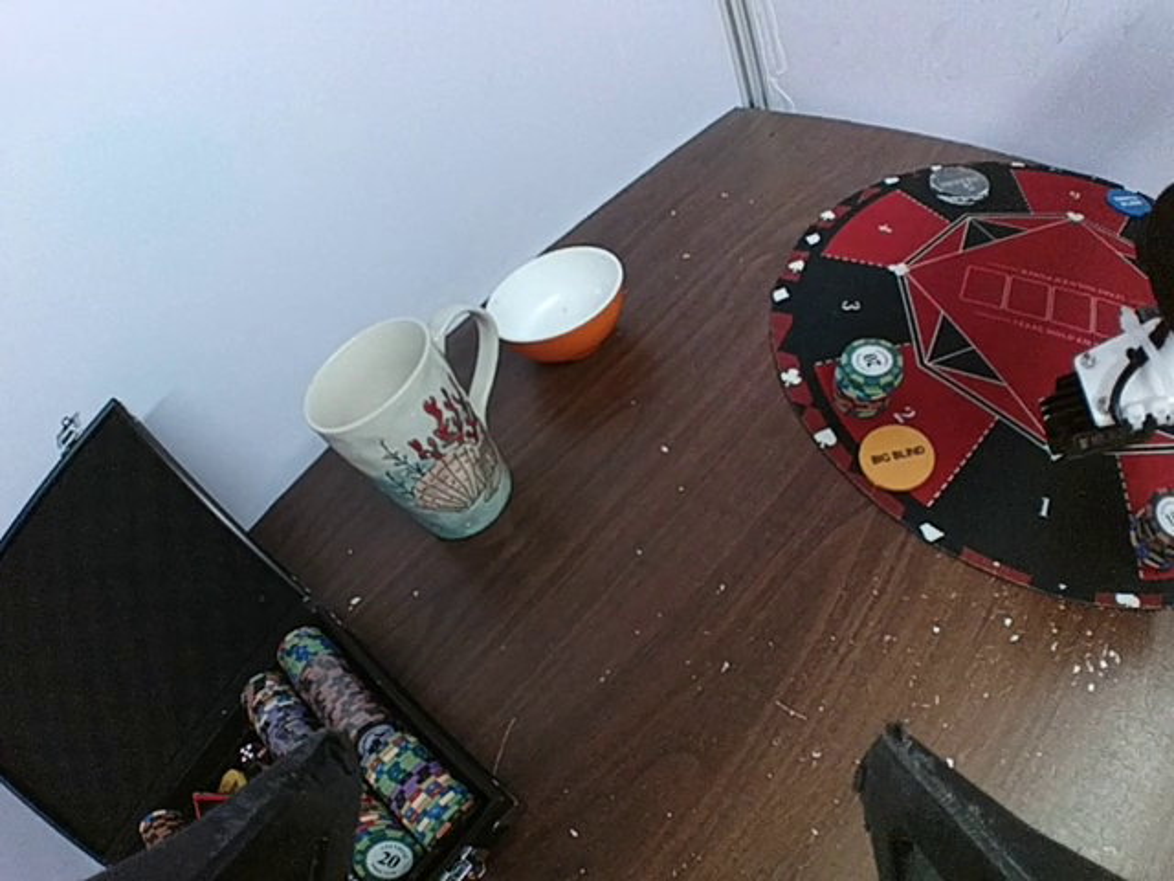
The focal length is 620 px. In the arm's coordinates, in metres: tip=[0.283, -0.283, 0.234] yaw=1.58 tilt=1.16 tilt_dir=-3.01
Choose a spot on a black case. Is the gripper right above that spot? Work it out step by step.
Black case: at (143, 606)
Spot straight below the gripper: (747, 849)
Offset right in the picture ~ -0.378 m
Offset up in the picture ~ 0.119 m
Picture right, in the arm's axes = (cos(yaw), sin(yaw)) = (cos(1.58), sin(1.58)) = (-0.009, 1.000)
Picture up, in the arm's axes = (-sin(yaw), cos(yaw)) = (-1.000, -0.009)
Move = offset right * picture right + offset up * picture up = -0.378 * (-0.009, 1.000) + 0.119 * (-1.000, -0.009) = (-0.116, -0.379) m
New position = tip + move = (0.283, -0.283) + (-0.116, -0.379) = (0.167, -0.662) m
Distance to move = sqrt((-0.116)**2 + (-0.379)**2) = 0.396 m
Lined up (within 0.02 m)? 0.396 >= 0.02, so no
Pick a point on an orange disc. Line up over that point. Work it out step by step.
Orange disc: at (899, 457)
Spot straight below the gripper: (747, 849)
Offset right in the picture ~ 0.122 m
Offset up in the picture ~ 0.211 m
Picture right, in the arm's axes = (cos(yaw), sin(yaw)) = (cos(1.58), sin(1.58)) = (-0.009, 1.000)
Picture up, in the arm's axes = (-sin(yaw), cos(yaw)) = (-1.000, -0.009)
Move = offset right * picture right + offset up * picture up = 0.122 * (-0.009, 1.000) + 0.211 * (-1.000, -0.009) = (-0.212, 0.120) m
New position = tip + move = (0.283, -0.283) + (-0.212, 0.120) = (0.071, -0.163) m
Distance to move = sqrt((-0.212)**2 + 0.120**2) = 0.244 m
Already lined up (within 0.02 m)? 0.244 >= 0.02, so no
